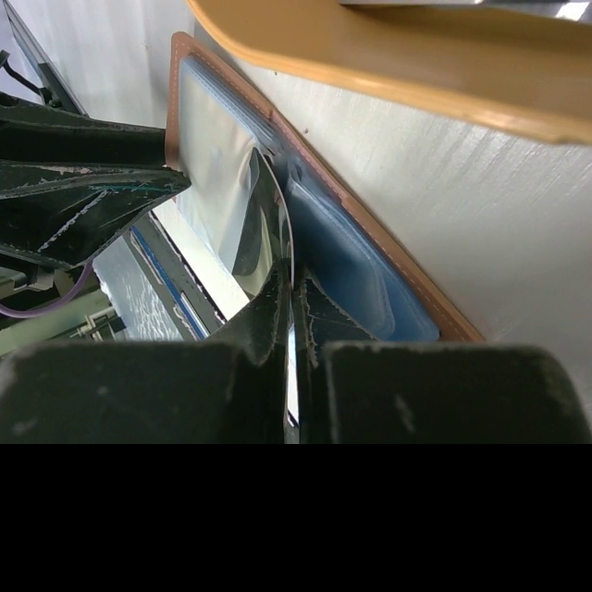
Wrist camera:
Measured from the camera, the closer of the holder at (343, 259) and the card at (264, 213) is the holder.
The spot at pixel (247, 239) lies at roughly 170 millimeters from the camera.
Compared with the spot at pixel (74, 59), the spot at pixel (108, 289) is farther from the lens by 445 millimeters.
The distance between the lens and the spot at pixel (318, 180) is 127 millimeters.
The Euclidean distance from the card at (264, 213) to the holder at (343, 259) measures 39 millimeters.
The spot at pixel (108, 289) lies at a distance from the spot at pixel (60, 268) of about 656 millimeters.
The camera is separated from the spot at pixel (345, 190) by 121 millimeters.
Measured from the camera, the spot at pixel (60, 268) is 205 millimeters away.
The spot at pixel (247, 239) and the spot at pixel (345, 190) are 62 millimeters apart.
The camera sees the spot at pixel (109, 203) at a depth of 190 millimeters.
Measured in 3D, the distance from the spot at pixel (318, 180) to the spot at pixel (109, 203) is 115 millimeters.
